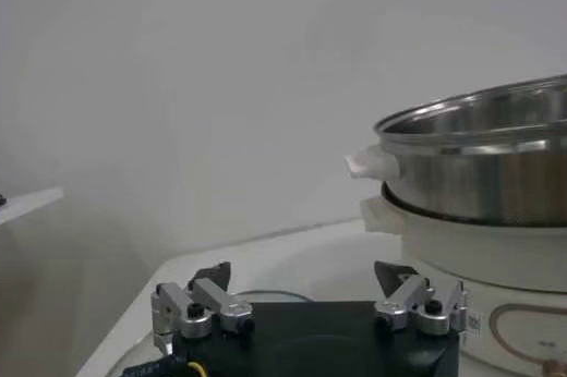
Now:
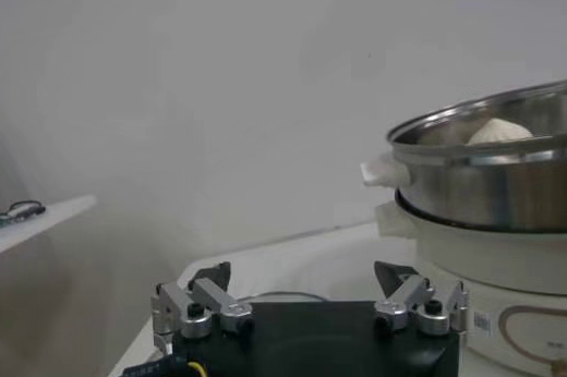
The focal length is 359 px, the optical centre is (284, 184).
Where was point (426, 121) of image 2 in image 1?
[415, 114]
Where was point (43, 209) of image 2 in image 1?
[3, 201]
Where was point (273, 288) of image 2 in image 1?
[252, 286]
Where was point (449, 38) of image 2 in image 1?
[435, 34]
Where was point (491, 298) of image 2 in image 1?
[481, 295]
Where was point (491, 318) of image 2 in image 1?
[481, 317]
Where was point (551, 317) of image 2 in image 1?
[543, 316]
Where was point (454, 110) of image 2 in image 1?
[444, 104]
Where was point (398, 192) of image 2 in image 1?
[385, 185]
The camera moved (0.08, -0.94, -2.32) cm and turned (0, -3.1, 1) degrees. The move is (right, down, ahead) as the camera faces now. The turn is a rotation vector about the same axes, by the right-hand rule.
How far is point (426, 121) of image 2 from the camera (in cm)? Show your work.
Match in image 1: (415, 114)
Lens distortion: small
With the camera's turn undone = (415, 114) rotated by (0, 3.1, -1) degrees = (436, 110)
Shift in y = 110 − 121 = -11 px
Pixels from centre = 110 − 184 = -74 px
Depth = (focal length × move down − pixels from centre × move ahead) ÷ shift = (359 × (-0.94) − (-74) × (-2.32)) ÷ (-11) = (-337.46 − 171.68) ÷ (-11) = -509.14 ÷ (-11) = 46.3 cm
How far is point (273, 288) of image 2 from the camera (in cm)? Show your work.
Match in image 1: (252, 286)
Lens distortion: small
With the camera's turn undone = (252, 286) rotated by (0, 3.1, -1) degrees = (273, 286)
Shift in y = 286 − 288 = -2 px, too small to triangulate
Depth by eye ≈ 58.8 cm
